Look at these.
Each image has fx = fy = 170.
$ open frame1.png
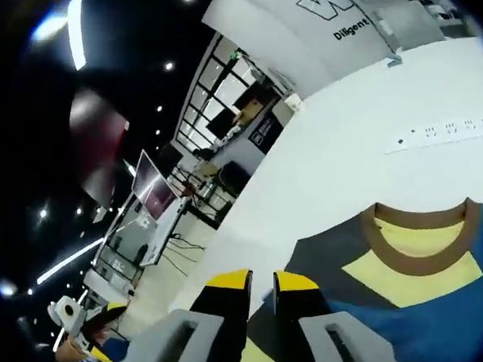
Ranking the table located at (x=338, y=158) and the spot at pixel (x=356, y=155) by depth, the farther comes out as the table located at (x=338, y=158).
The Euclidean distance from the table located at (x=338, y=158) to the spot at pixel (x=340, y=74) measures 220.8 centimetres.
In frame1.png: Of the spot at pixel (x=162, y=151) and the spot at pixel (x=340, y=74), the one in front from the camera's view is the spot at pixel (x=340, y=74).
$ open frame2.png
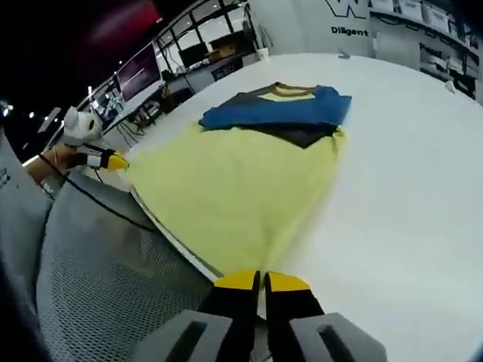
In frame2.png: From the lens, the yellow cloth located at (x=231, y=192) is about 22.6 centimetres away.
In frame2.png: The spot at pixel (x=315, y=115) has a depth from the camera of 26.9 centimetres.
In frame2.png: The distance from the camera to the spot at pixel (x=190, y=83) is 226.1 centimetres.
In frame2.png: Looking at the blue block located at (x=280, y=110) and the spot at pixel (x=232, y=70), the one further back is the spot at pixel (x=232, y=70).
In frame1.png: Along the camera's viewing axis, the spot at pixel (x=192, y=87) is 396.0 centimetres out.
